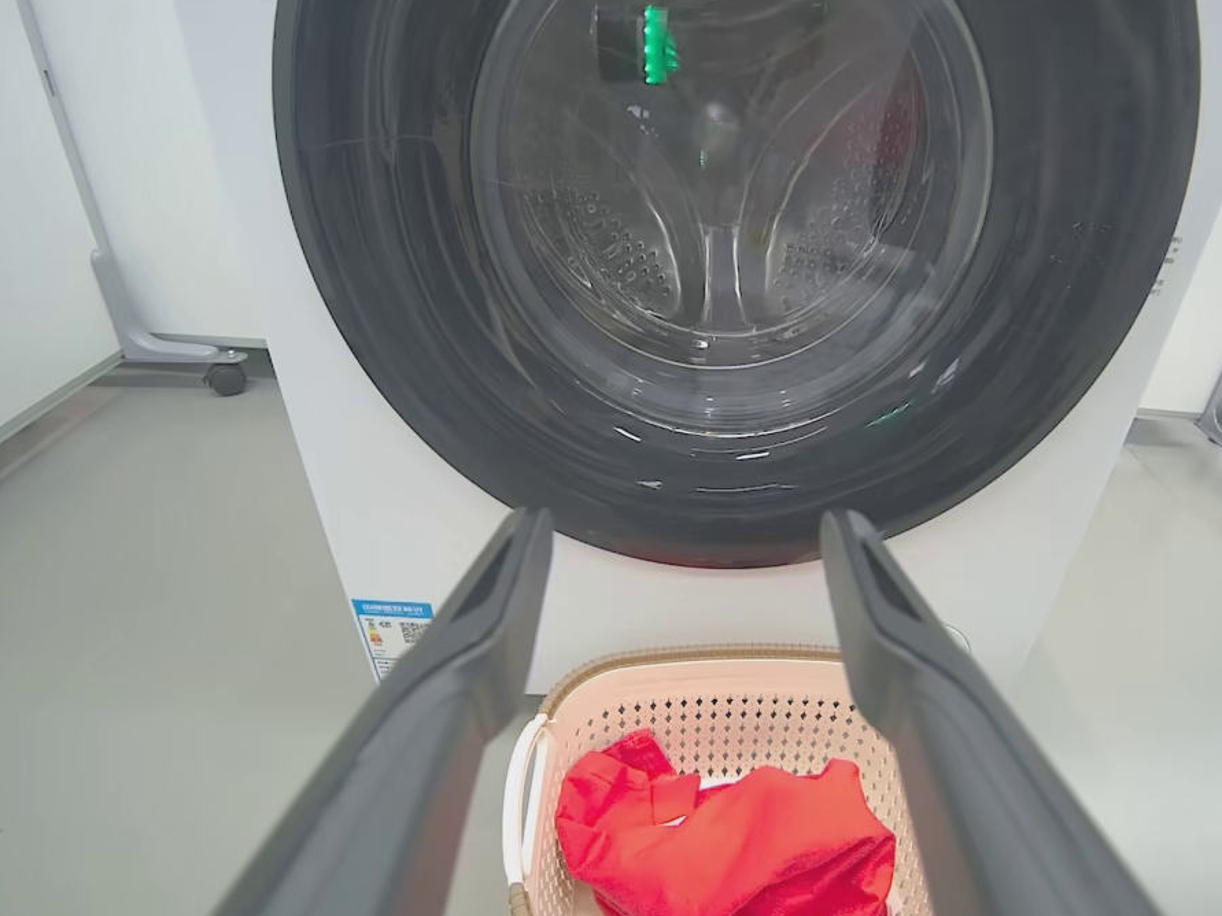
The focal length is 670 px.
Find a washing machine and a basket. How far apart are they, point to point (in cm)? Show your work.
Washing machine: at (720, 213), depth ≈ 42.1 cm
Basket: at (745, 706), depth ≈ 50.9 cm
Gap in the image plane ≈ 34.9 cm
Depth gap = 50.9 - 42.1 = 8.8 cm
Total distance = √(gap in the image plane² + depth gap²) = √(34.9² + 8.8²) = 36.0 cm
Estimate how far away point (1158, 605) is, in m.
0.770
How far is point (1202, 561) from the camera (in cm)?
84.2
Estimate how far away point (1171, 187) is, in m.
0.329
